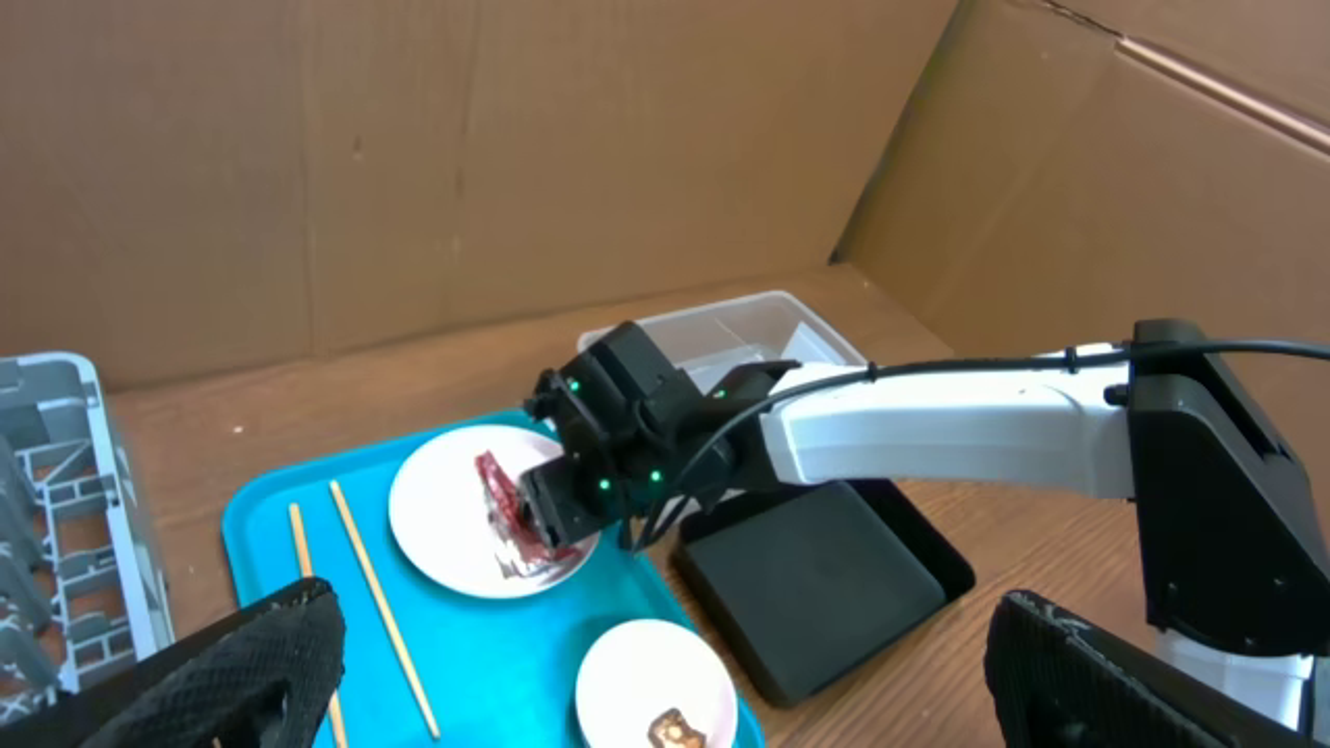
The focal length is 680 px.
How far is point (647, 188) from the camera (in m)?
0.807
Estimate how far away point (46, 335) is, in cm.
54.5
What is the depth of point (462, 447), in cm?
64.1
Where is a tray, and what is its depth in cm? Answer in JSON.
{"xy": [495, 647], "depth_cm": 52.7}
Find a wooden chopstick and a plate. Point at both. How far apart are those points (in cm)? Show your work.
Wooden chopstick: pixel (343, 510), depth ≈ 57.5 cm
Plate: pixel (653, 672), depth ≈ 52.4 cm
Difference in the image plane ≈ 29.0 cm
Depth difference = 57.5 - 52.4 = 5.1 cm
Total distance = √(difference in the image plane² + depth difference²) = √(29.0² + 5.1²) = 29.4 cm
